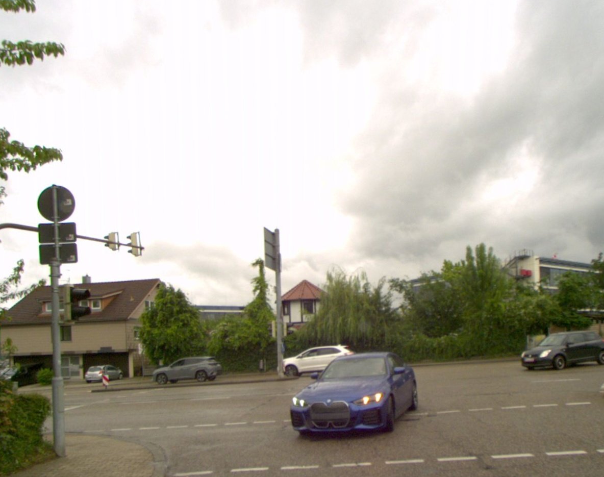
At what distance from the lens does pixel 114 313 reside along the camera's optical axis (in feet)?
145

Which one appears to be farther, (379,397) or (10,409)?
(379,397)

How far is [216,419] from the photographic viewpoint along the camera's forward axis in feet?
39.3

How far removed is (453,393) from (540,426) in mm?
6311

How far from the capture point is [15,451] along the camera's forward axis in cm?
613

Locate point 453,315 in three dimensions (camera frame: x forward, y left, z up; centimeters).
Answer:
(3645, -1226, -611)

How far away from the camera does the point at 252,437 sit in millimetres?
8910

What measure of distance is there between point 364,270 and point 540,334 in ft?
43.6

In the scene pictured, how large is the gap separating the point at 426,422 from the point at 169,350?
101ft

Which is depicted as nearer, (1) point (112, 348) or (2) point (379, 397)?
(2) point (379, 397)

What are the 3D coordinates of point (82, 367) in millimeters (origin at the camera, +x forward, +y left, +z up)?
(44843, 21318, -12545)

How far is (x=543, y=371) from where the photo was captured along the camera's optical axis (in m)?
18.6

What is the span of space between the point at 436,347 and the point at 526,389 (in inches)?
728

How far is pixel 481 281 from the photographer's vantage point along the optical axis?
1234 inches

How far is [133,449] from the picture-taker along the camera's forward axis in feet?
28.3

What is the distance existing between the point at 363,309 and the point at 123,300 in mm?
25378

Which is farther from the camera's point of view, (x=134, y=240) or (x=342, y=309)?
(x=342, y=309)

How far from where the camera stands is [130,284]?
49.9 meters

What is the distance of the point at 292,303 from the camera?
42324 mm

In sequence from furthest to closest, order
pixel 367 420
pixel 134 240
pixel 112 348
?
pixel 112 348
pixel 134 240
pixel 367 420

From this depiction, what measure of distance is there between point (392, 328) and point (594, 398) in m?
23.4

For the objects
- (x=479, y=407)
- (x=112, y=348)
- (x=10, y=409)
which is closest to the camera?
(x=10, y=409)

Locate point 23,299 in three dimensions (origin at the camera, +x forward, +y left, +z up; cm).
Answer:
(820, 477, -108)
